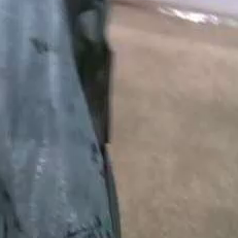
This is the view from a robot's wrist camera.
camera-to-pixel (x=171, y=226) distance - 44.7 cm.
Distance (pixel (x=125, y=132), pixel (x=202, y=2)) - 51.2 cm.
pixel (x=183, y=9) vs pixel (x=193, y=109) closest - Pixel (x=193, y=109).
camera-nearest of pixel (x=125, y=132) and pixel (x=225, y=204) - Pixel (x=225, y=204).
